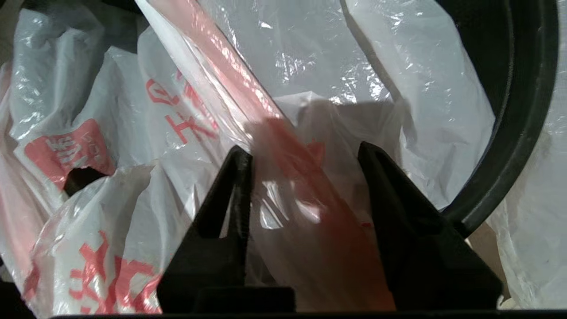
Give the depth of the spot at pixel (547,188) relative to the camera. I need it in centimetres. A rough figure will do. about 22 cm
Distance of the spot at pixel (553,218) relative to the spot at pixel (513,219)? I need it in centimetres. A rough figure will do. about 3 cm
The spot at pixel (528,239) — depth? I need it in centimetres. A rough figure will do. about 25 cm
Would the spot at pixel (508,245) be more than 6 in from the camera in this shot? yes
